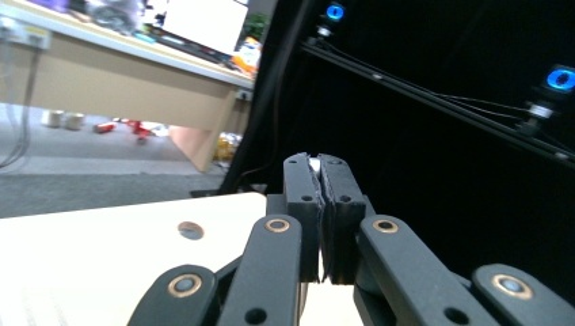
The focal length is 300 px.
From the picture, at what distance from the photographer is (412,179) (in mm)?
1207

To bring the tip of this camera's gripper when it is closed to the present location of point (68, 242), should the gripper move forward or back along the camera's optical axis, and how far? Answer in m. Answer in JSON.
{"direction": "forward", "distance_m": 0.273}

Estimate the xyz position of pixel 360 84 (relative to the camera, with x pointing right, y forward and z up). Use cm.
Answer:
(33.6, 136.1, 36.2)

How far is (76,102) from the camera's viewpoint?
1404mm

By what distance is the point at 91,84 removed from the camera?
4.599 ft

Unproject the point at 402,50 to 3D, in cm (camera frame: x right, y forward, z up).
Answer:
(48.7, 124.7, 47.7)

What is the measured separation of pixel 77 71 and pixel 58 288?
1349 millimetres

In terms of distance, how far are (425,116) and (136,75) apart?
1.396 m

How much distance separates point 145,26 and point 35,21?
26.12 inches

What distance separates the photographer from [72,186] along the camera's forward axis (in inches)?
57.17

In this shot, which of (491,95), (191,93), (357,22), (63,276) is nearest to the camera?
(63,276)

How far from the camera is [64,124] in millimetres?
1911

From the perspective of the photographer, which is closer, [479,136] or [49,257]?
[49,257]

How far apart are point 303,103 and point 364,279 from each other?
60.06 inches

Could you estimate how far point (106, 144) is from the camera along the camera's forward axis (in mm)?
1939

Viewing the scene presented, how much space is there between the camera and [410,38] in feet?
4.022

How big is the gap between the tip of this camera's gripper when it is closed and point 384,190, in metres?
1.241

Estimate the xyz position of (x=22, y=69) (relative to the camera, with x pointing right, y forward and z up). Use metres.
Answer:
(-1.090, 1.202, 0.383)

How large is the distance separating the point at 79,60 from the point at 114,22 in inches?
10.21

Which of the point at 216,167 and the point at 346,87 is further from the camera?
the point at 216,167

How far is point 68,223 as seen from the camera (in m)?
0.414

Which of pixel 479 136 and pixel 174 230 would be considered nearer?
pixel 174 230

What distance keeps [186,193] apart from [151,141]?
68.3 cm

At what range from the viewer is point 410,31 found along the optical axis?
122.6 centimetres

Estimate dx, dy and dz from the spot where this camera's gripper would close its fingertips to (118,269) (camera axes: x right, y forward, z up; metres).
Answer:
(-0.231, 0.270, -0.132)

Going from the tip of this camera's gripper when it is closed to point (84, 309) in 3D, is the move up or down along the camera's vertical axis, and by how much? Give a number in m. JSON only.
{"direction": "down", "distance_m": 0.153}

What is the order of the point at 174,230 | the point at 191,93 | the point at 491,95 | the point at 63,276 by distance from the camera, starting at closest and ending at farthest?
the point at 63,276
the point at 174,230
the point at 491,95
the point at 191,93
